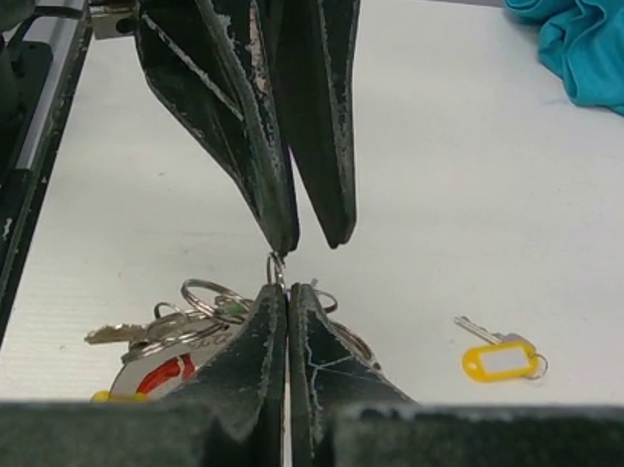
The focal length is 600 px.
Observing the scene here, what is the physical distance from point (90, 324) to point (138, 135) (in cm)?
16.9

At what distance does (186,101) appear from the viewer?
177 millimetres

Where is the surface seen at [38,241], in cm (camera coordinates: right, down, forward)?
(-17.7, 0.5, 38.0)

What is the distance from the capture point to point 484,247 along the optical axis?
1.414 feet

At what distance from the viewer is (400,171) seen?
0.47 m

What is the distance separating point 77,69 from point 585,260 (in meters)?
0.43

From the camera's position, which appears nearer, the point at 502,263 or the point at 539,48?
the point at 502,263

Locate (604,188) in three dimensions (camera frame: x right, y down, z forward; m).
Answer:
(0.241, -0.037, 0.494)

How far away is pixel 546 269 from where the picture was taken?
427mm

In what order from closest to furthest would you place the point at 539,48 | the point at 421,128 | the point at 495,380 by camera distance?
the point at 495,380 → the point at 421,128 → the point at 539,48

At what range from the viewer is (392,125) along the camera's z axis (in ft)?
1.66

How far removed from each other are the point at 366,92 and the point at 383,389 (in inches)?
18.63

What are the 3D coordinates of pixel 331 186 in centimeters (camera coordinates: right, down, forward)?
(0.5, -1.2, 15.5)

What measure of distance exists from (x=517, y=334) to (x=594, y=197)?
0.17 meters

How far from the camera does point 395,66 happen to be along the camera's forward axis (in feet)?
1.85

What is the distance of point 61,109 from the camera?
0.47 meters

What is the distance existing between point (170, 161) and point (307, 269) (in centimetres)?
13.7

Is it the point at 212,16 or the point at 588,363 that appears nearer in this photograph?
the point at 212,16

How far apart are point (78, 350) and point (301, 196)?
186 mm

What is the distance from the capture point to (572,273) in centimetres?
42.7

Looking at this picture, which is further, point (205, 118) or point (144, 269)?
point (144, 269)

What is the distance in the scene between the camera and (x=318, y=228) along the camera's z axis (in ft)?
1.38

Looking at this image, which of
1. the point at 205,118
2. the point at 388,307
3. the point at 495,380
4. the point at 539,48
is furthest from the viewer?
the point at 539,48
